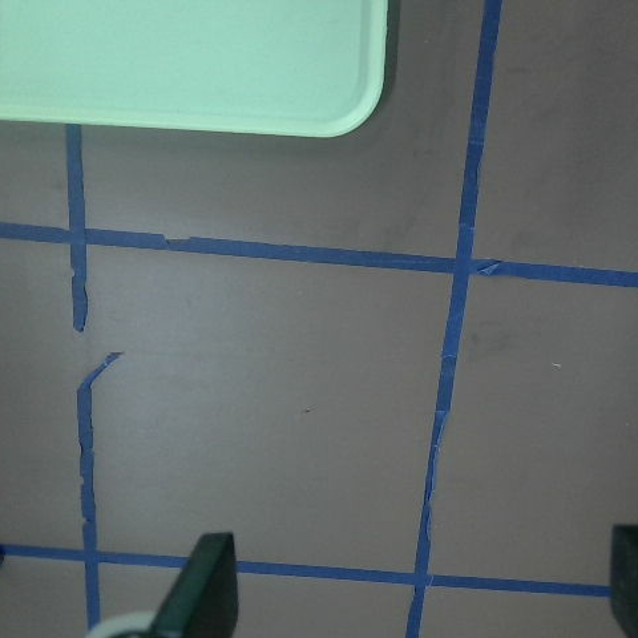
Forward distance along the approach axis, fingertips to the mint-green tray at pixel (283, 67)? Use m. Roughly 0.219 m
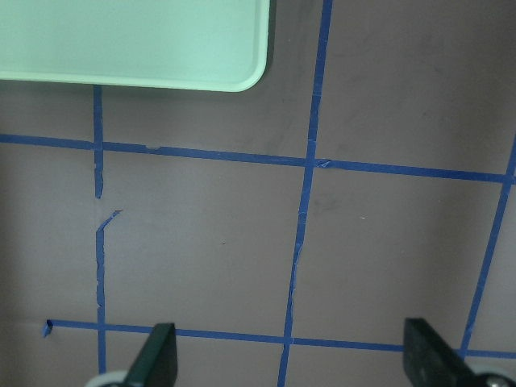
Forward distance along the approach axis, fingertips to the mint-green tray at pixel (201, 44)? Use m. Roughly 0.260 m
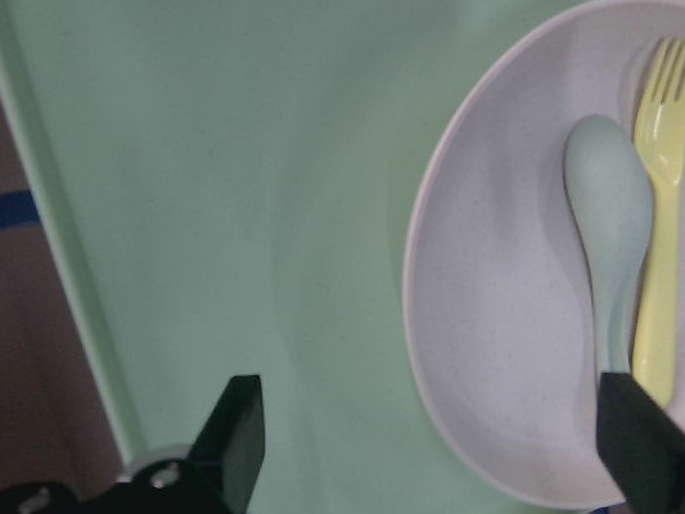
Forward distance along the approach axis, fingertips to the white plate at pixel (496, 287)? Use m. Roughly 0.087 m
